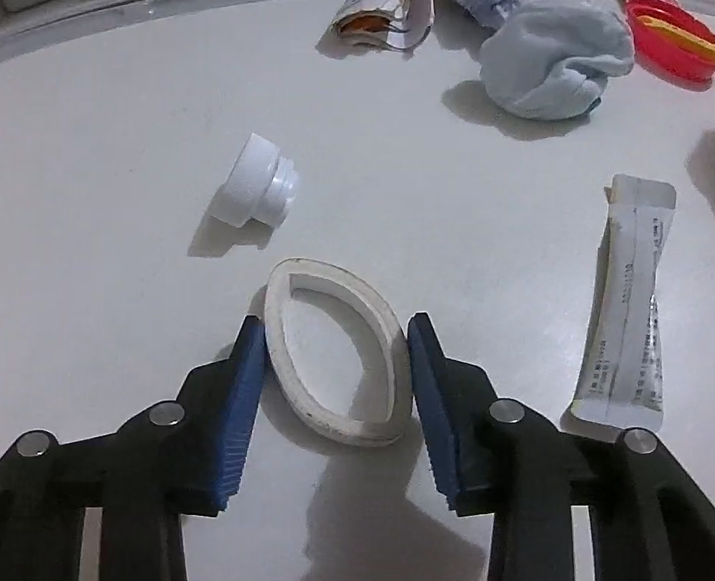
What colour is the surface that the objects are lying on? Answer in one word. White
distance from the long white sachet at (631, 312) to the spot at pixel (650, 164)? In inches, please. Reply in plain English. ~3.4 in
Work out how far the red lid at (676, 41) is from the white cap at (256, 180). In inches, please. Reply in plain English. About 11.3 in, straight-line.
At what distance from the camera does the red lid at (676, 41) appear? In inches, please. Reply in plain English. About 8.5 in.
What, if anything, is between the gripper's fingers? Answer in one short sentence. A white, leaf-shaped ring is between the gripper's fingers.
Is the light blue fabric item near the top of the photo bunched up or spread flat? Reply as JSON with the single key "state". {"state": "bunched up"}
